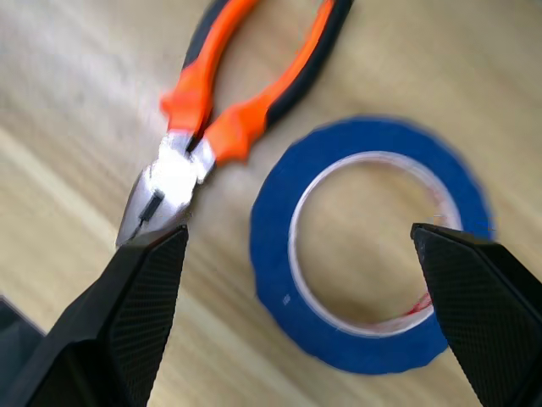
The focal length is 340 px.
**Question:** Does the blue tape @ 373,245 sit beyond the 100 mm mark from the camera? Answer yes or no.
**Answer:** Yes

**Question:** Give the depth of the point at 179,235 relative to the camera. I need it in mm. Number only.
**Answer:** 91

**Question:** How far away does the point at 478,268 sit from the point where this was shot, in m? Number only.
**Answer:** 0.071

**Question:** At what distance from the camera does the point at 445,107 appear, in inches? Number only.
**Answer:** 5.8

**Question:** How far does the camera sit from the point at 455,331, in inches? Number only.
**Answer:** 3.1

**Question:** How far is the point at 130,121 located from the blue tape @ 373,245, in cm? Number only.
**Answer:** 11.8

